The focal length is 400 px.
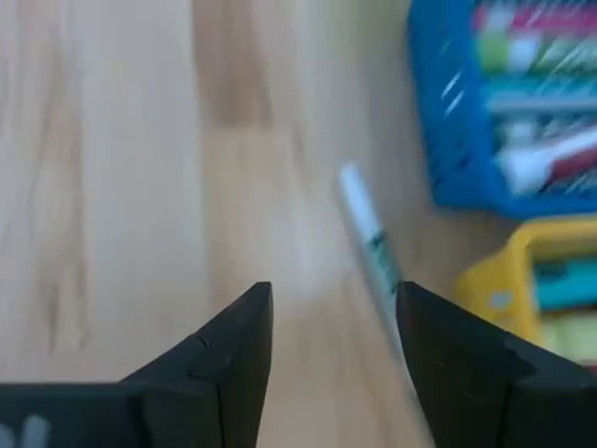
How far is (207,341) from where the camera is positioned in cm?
7.1

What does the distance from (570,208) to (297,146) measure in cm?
10.0

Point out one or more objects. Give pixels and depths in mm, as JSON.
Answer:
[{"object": "white-and-green marker", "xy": [367, 243], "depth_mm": 164}]

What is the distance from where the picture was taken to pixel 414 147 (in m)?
0.179

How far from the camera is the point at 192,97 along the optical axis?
0.541 feet

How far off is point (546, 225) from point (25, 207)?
174 mm

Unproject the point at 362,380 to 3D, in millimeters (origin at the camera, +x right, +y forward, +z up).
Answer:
(25, 157, -61)

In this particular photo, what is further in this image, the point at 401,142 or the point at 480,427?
the point at 401,142

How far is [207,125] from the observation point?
0.164 metres

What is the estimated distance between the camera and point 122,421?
0.036 meters

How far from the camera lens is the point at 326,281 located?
16.1cm

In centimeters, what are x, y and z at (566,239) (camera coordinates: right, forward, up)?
(8.3, 12.5, -0.5)

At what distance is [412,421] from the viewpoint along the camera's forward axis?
6.19 inches

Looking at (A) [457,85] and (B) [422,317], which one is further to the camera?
(A) [457,85]

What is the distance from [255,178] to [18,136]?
0.295 ft

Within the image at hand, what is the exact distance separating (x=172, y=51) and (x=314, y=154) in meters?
0.073

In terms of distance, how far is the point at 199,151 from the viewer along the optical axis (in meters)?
0.161

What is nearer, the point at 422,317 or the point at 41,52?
the point at 422,317
